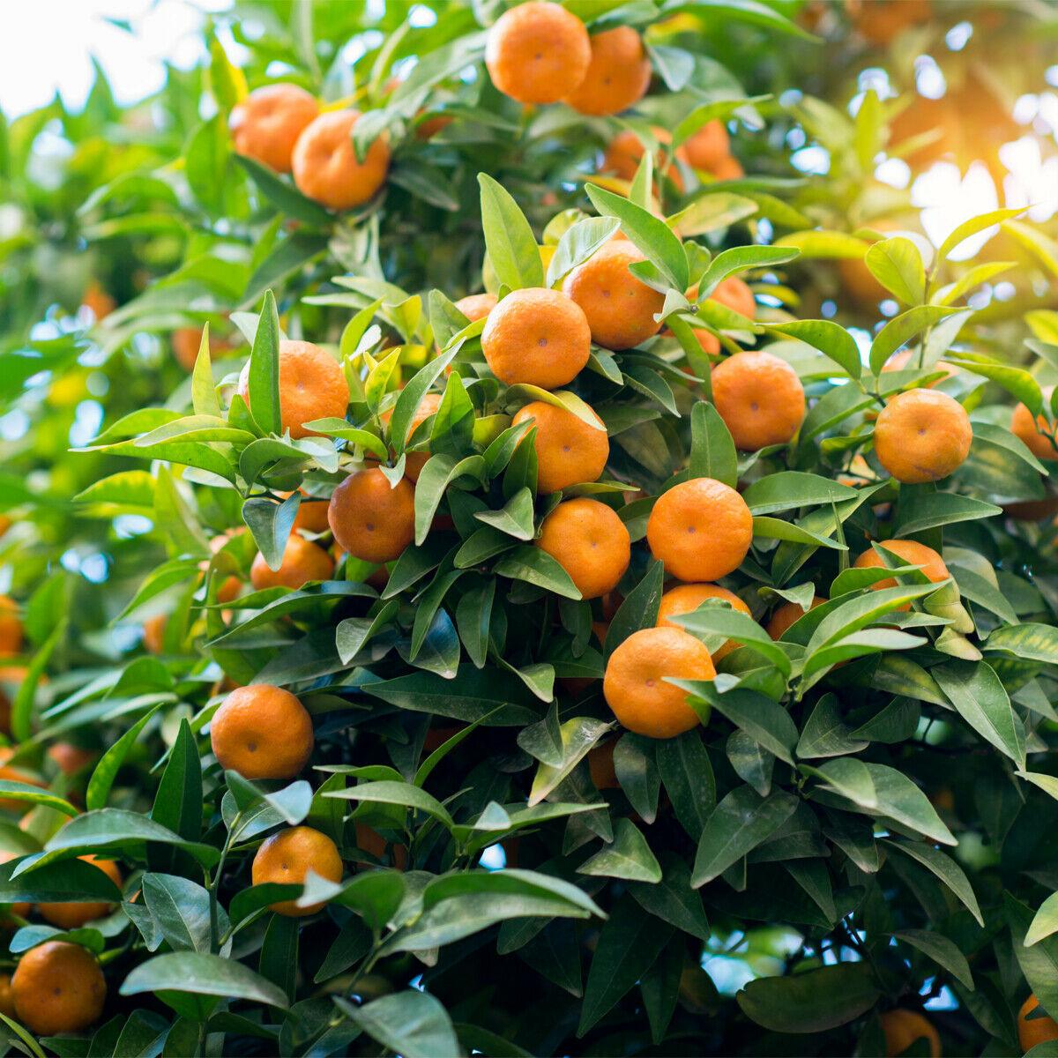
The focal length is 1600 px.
The camera is separated from the green leaf at (x=508, y=237) by 85.1 centimeters.
From the viewpoint of this photo, point (x=895, y=428) is 84.0 centimeters away.
The camera sees point (x=771, y=427) at a depth of 87.6 centimeters.
Between point (x=166, y=316) and the ripe orange at (x=305, y=386), the object deeper in the scene is point (x=166, y=316).
The image puts the mandarin fruit at (x=650, y=683) at a depth of 75.4 centimeters.
